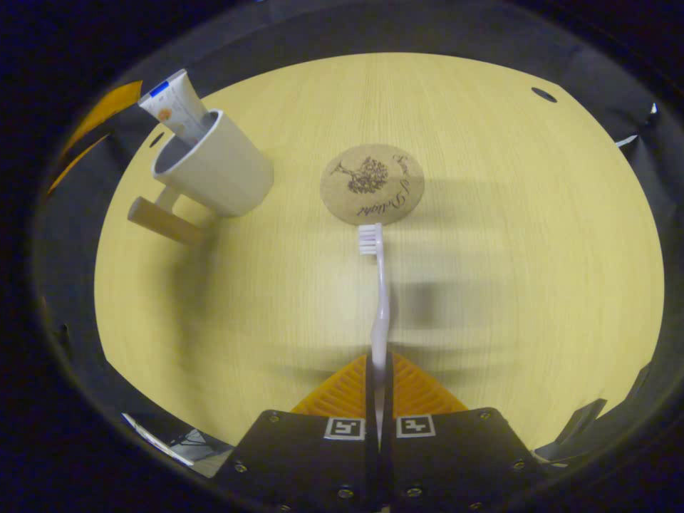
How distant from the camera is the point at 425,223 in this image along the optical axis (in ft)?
0.608

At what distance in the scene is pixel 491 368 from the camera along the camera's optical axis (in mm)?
138

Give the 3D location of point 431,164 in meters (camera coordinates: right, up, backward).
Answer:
(0.083, 0.104, -0.200)

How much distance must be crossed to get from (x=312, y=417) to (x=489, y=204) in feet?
0.718

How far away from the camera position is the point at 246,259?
21.3cm

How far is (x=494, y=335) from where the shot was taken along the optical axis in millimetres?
146

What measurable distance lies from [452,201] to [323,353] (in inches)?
7.23

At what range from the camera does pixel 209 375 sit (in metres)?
0.195

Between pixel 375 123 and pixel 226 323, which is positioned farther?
pixel 375 123

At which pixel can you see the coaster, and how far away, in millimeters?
(372, 183), 207 millimeters

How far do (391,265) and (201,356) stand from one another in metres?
0.230

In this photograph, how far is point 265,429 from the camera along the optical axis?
0.059 metres

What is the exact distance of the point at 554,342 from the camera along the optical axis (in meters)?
0.127

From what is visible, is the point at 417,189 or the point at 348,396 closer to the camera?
the point at 348,396

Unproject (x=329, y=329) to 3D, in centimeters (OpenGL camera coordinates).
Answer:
(-1.1, -6.5, -17.8)

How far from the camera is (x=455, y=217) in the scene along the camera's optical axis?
0.180 meters

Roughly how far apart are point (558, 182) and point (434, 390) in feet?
0.865

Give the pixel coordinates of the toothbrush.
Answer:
(380, 300)

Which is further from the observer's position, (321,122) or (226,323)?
(321,122)
